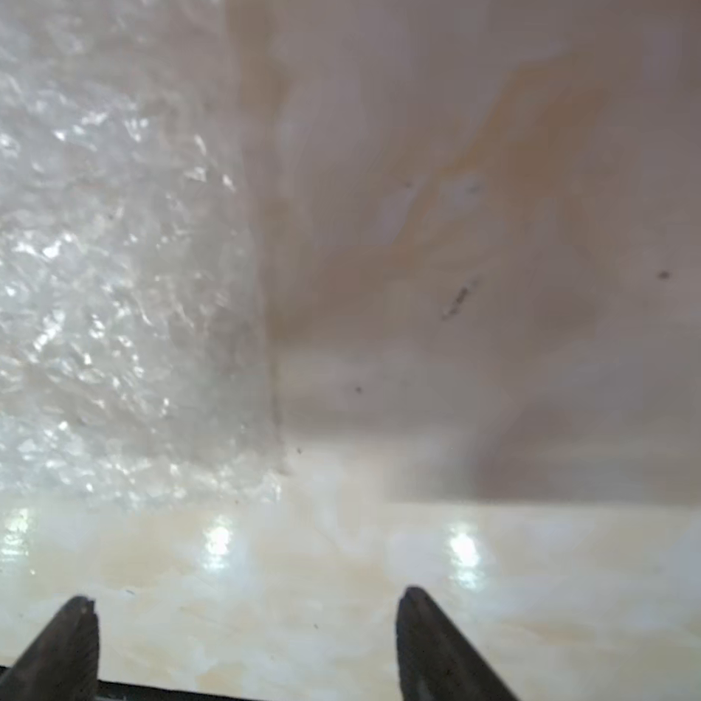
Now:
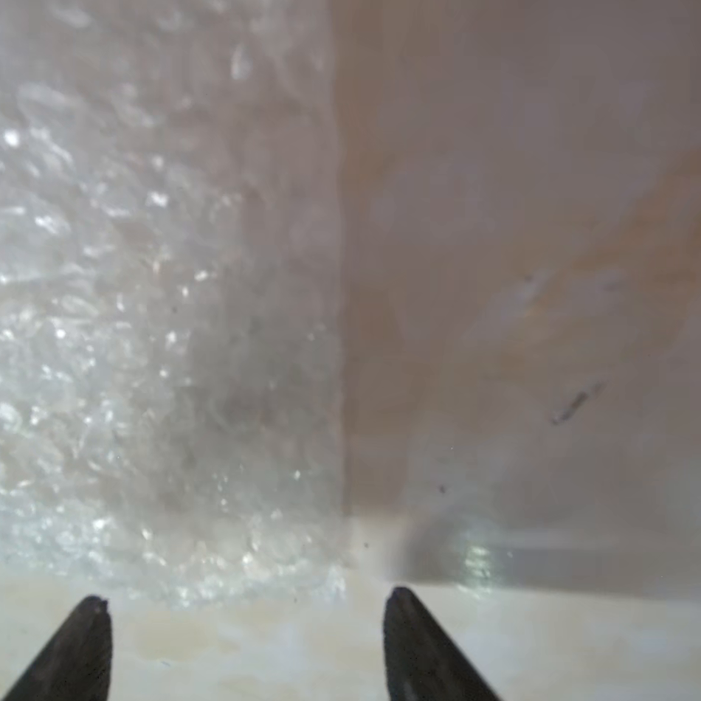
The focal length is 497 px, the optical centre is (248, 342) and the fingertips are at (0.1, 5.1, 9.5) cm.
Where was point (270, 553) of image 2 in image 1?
[213, 458]
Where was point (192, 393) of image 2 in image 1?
[133, 302]
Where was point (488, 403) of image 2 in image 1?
[387, 303]
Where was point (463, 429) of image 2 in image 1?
[369, 329]
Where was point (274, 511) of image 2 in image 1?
[213, 416]
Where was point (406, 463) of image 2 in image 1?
[323, 365]
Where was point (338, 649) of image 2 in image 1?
[284, 559]
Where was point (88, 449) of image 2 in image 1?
[45, 360]
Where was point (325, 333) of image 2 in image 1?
[242, 239]
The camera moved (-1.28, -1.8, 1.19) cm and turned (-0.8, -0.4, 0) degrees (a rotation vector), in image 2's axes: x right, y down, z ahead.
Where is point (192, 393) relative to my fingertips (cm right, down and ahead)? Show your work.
Same point in image 1: (133, 302)
Lens distortion: small
With the camera's turn undone = (133, 302) rotated by (0.8, 0.4, 0) degrees = (137, 295)
Parallax in y = 295 - 393 = -98 px
Pixels from centre = 295 - 342 = -47 px
Depth = (focal length · move down - pixels from centre · move ahead) / parallax = (497 · (-1.8) - (-47) · 1.19) / (-98) = (-894.6 - (-55.93)) / (-98) = -838.67 / (-98) = 8.6 cm
Right of the camera = (x - centre x) · depth / focal length = (192 - 248) · 8.6 / 497 = -1.0 cm
Down from the camera = (y - centre y) · depth / focal length = (393 - 342) · 8.6 / 497 = 0.9 cm
From the fingertips = (right, down, depth) - fingertips = (-1.0, 0.9, 8.6) - (0.1, 5.1, 9.5) = (-1.1, -4.2, -0.9) cm
Would closing now pinch that exact spot? no
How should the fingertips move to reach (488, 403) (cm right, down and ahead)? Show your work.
Same point in image 1: (387, 303)
Lens distortion: small
With the camera's turn undone = (387, 303) rotated by (0.8, 0.4, 0) degrees = (391, 296)
Parallax in y = 296 - 403 = -107 px
Pixels from centre = 296 - 342 = -46 px
Depth = (focal length · move down - pixels from centre · move ahead) / parallax = (497 · (-1.8) - (-46) · 1.19) / (-107) = (-894.6 - (-54.74)) / (-107) = -839.86 / (-107) = 7.8 cm
Right of the camera = (x - centre x) · depth / focal length = (488 - 248) · 7.8 / 497 = 3.8 cm
Down from the camera = (y - centre y) · depth / focal length = (403 - 342) · 7.8 / 497 = 1.0 cm
From the fingertips = (right, down, depth) - fingertips = (3.8, 1.0, 7.8) - (0.1, 5.1, 9.5) = (3.7, -4.1, -1.7) cm
Would closing now pinch that exact spot? no
